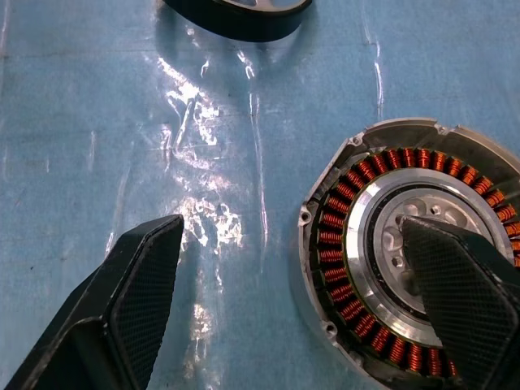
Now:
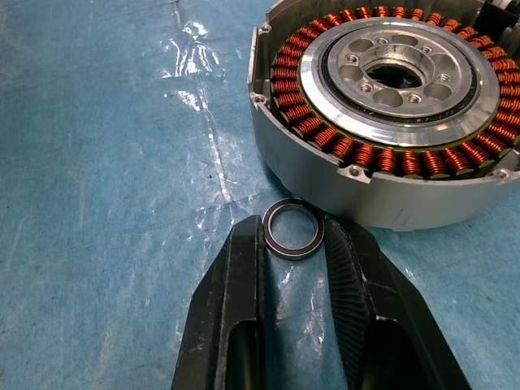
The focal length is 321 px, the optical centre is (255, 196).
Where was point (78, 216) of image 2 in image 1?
out of view
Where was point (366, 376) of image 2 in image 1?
on the gripper
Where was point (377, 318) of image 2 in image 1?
on the gripper
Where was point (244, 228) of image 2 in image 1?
on the gripper
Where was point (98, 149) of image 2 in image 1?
out of view
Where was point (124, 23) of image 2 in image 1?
out of view
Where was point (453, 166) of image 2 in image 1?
on the gripper
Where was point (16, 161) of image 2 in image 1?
out of view
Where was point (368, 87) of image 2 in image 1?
moved
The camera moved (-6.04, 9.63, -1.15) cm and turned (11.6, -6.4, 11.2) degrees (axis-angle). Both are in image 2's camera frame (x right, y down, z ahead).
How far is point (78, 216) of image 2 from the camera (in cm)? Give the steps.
In image 1: out of view, so can't triangulate
Estimated depth ≈ 11.5 cm
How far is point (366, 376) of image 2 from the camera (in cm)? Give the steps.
In image 1: it moves with the camera, so can't triangulate
Estimated depth ≈ 6.6 cm
